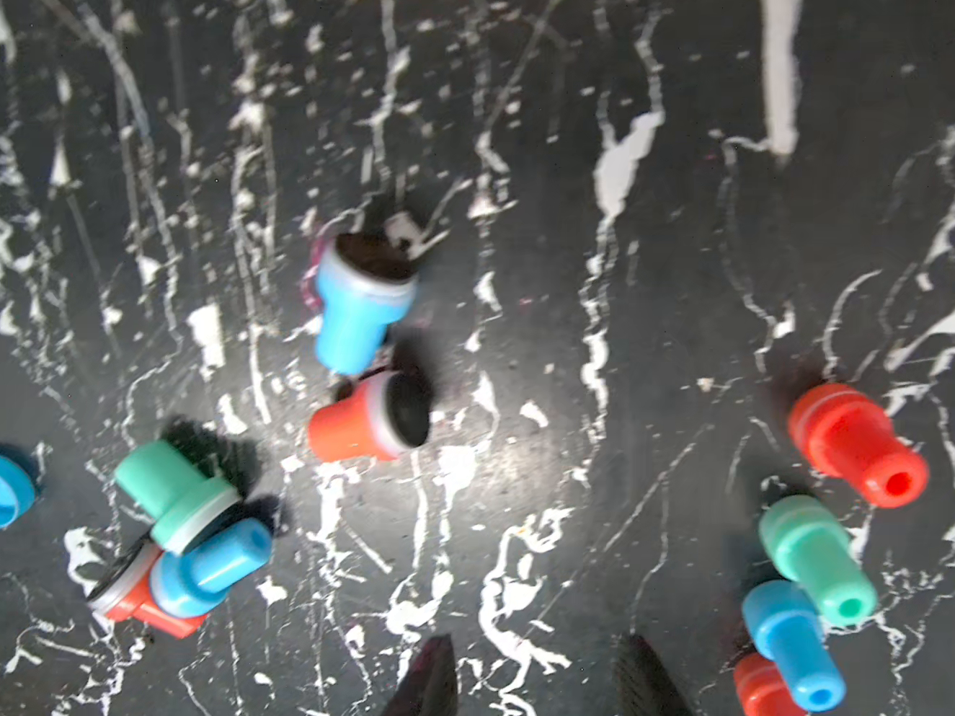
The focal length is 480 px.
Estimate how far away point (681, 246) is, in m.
0.150
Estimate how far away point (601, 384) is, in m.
0.167
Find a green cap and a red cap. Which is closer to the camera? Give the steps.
Green cap: at (802, 533), depth ≈ 16.9 cm
Red cap: at (850, 446), depth ≈ 14.6 cm
Depths: 14.6 < 16.9
Closer: red cap
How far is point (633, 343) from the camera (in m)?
0.162
